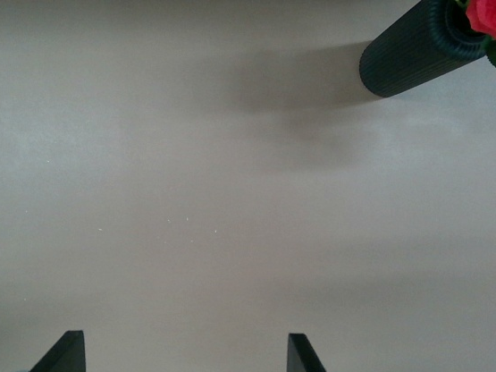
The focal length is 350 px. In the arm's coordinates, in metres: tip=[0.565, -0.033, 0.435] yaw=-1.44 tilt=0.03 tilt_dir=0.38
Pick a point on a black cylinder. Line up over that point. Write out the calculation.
Black cylinder: pixel (431, 40)
Spot straight below the gripper: (205, 228)
Error right in the picture ~ 0.268 m
Error up in the picture ~ 0.237 m
Picture right, in the arm's axes = (cos(yaw), sin(yaw)) = (cos(-1.44), sin(-1.44)) = (0.130, -0.991)
Picture up, in the arm's axes = (-sin(yaw), cos(yaw)) = (0.991, 0.130)
Move = error right * picture right + error up * picture up = 0.268 * (0.130, -0.991) + 0.237 * (0.991, 0.130) = (0.270, -0.235) m
Target = tip + move = (0.565, -0.033) + (0.270, -0.235) = (0.835, -0.268) m
Distance to move = sqrt(0.270**2 + (-0.235)**2) = 0.358 m
Lined up before the move (within 0.02 m)? 0.358 >= 0.02, so no
